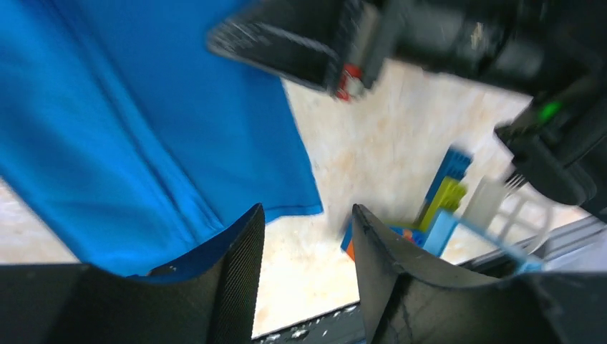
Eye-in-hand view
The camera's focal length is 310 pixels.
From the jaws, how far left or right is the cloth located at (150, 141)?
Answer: 103 mm left
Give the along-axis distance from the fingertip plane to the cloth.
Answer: ~63 mm
